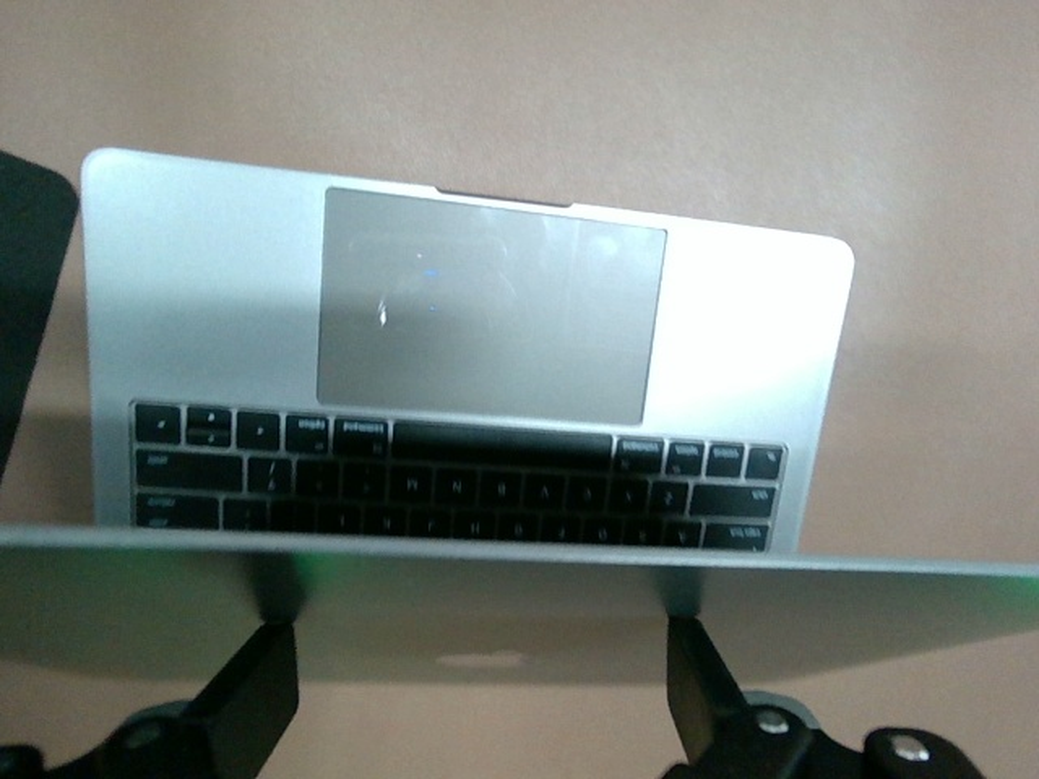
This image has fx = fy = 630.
the trackpad real-world length (m) = 0.13
the trackpad span across (m) = 0.08
